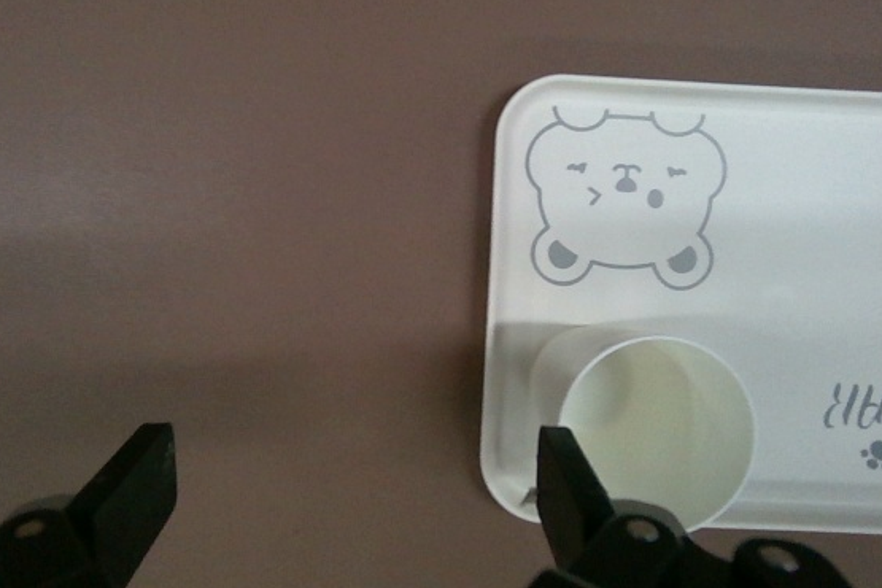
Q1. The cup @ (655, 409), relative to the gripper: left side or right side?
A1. right

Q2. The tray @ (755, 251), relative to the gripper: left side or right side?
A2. right

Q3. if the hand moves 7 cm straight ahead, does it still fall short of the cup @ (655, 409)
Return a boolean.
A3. true

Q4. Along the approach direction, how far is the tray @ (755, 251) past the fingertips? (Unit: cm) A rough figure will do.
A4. 15

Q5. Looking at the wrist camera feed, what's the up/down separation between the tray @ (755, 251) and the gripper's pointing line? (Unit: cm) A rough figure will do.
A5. up: 4

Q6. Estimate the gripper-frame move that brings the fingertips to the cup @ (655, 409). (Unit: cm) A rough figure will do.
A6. right: 14, down: 4, forward: 15

